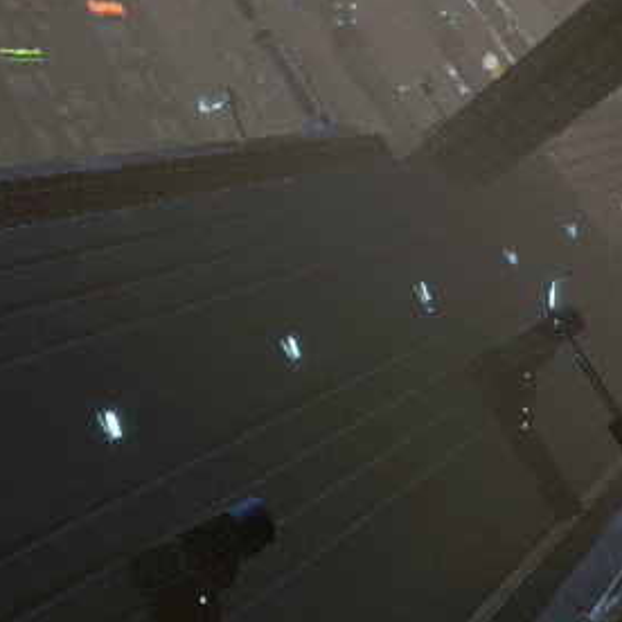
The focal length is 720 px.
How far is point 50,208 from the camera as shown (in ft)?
52.5

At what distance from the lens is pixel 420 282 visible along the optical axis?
22.7 m

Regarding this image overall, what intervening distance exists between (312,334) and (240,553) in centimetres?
869

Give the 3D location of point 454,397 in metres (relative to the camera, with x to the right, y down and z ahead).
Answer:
(3.86, 2.31, 21.07)

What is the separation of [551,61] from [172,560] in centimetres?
1894

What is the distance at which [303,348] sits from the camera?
731 inches

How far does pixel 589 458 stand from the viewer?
24190mm

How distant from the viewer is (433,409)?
2030 centimetres

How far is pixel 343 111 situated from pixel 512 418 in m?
27.3

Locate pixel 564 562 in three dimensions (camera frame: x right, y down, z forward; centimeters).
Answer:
(575, 573, 1821)

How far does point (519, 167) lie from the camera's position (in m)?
30.9

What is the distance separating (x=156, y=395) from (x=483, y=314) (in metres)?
12.5

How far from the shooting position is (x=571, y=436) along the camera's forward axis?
2423cm

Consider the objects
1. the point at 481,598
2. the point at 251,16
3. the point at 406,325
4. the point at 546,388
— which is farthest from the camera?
the point at 251,16

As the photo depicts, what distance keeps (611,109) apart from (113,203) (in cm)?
3593

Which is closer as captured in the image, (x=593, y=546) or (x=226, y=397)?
(x=226, y=397)

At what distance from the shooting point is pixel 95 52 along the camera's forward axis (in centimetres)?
3321

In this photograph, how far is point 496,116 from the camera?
24803 mm

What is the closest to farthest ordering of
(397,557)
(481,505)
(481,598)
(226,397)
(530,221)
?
(226,397) → (397,557) → (481,598) → (481,505) → (530,221)

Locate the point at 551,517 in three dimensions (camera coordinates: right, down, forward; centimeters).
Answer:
(652, 560, 2163)

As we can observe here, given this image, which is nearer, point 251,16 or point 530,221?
point 251,16

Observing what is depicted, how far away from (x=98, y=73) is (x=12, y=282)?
75.0 feet

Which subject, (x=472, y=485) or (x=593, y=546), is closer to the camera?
(x=593, y=546)
